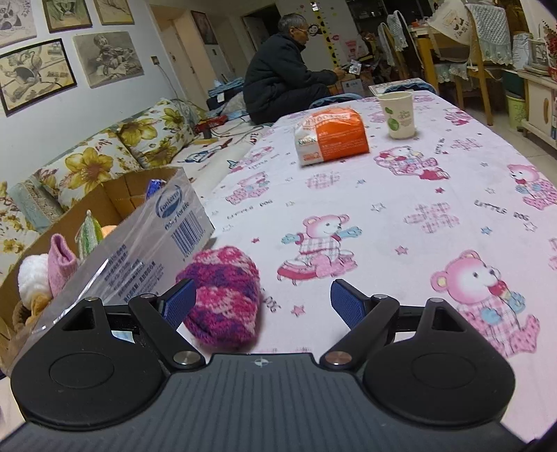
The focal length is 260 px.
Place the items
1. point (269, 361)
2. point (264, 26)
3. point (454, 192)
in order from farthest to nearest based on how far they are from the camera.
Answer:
1. point (264, 26)
2. point (454, 192)
3. point (269, 361)

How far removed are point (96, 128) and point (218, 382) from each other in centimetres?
164.2

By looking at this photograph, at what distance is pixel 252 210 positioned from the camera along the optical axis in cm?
34.8

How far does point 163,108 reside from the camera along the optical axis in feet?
4.509

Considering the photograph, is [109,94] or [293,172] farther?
[109,94]

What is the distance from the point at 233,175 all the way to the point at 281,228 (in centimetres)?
24.0

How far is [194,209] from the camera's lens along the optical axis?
0.901ft

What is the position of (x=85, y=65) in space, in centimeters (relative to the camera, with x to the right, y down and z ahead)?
(-109.6, -98.2, 111.2)

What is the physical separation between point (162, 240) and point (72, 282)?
98 millimetres

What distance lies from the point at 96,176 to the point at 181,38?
8.114 feet

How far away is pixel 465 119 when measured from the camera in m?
0.370

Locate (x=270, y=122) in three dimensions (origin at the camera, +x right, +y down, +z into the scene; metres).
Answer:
(0.048, -0.548, 1.341)

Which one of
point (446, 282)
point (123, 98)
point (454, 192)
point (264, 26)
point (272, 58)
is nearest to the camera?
point (446, 282)

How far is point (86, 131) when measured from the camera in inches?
46.03

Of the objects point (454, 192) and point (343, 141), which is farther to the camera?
point (343, 141)

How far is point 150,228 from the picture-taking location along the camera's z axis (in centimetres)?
21.8

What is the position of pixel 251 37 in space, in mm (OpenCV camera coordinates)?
(-159, -3010, 3424)

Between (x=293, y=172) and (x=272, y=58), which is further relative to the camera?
(x=272, y=58)

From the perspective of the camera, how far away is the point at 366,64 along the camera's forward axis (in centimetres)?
301.7

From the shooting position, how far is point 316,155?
39.3cm

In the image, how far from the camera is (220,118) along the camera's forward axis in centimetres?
170.2

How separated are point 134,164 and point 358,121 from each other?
3.491ft

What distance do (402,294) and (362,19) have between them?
4675 millimetres
